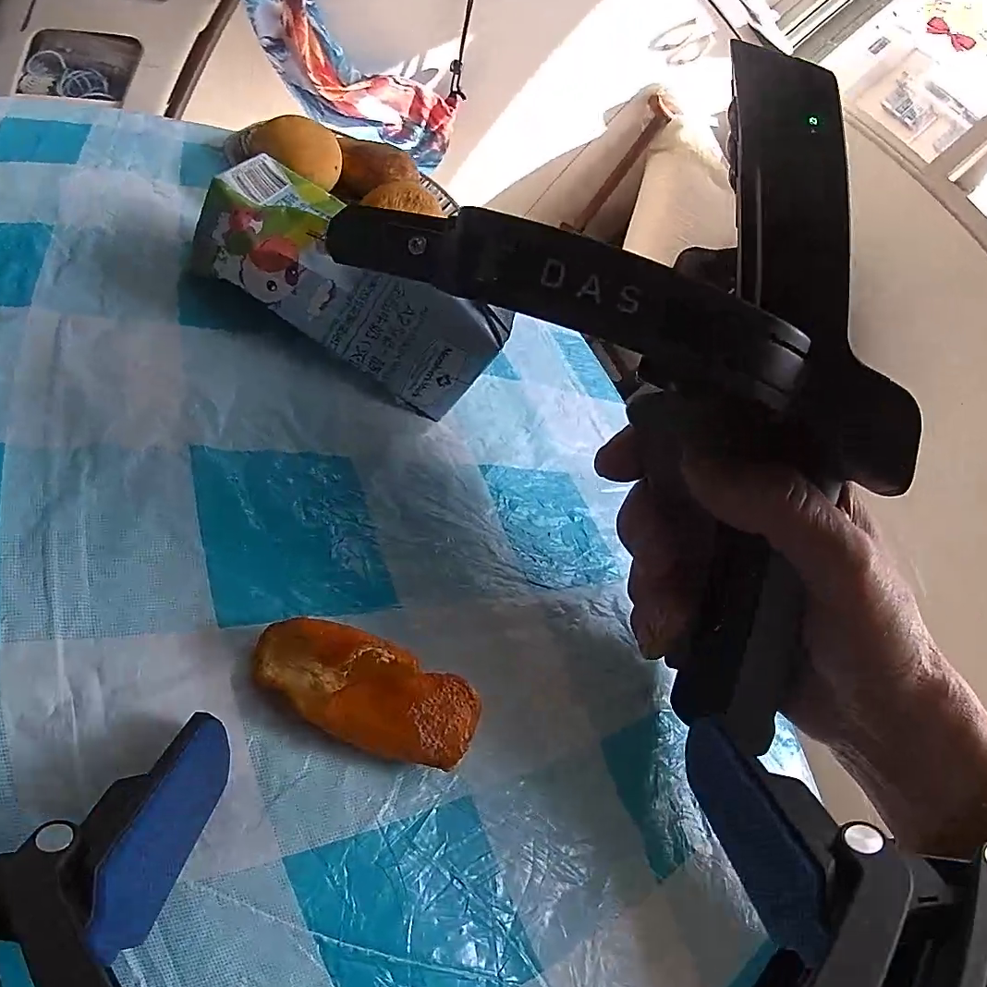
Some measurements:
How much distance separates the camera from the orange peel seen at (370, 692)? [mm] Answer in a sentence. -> From the lens, the orange peel seen at (370, 692) is about 124 millimetres away.
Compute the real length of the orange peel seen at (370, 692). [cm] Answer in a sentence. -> The actual length of the orange peel seen at (370, 692) is close to 5.6 centimetres.
